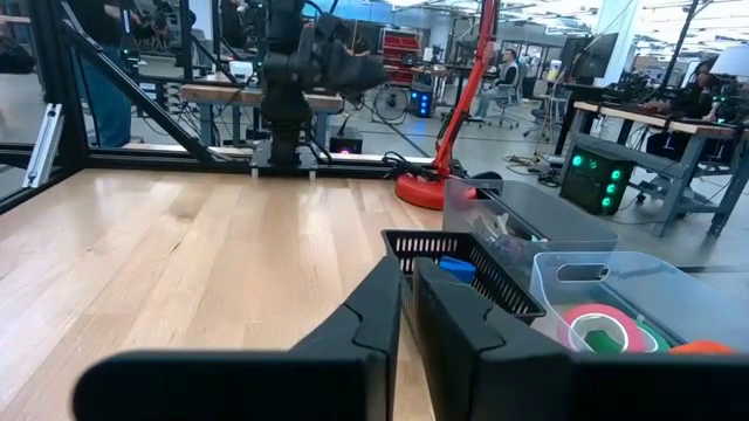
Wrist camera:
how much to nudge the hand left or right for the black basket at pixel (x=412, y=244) right: 3.4cm
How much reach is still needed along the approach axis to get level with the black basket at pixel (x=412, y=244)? 29.6cm
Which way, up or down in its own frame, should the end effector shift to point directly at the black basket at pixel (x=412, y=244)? down
